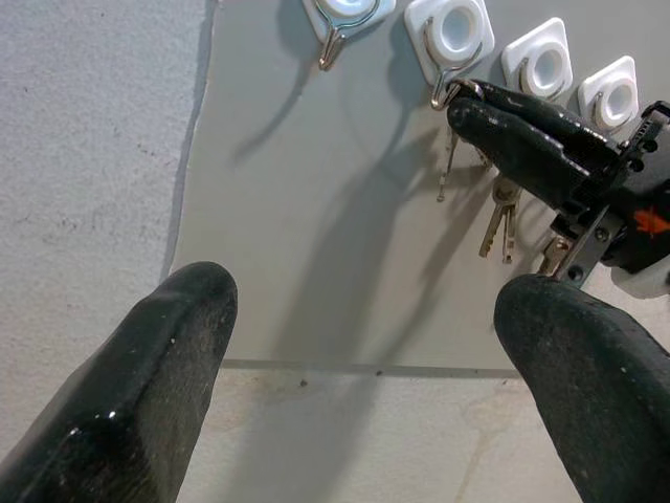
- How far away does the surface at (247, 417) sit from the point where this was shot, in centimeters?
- ~27.1 cm
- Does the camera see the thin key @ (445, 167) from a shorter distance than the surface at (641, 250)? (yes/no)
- No
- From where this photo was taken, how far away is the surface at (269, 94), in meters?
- ~0.203 m
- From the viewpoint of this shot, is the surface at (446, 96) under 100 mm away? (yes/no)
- No
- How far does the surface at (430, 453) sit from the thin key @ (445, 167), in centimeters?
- ~23.3 cm
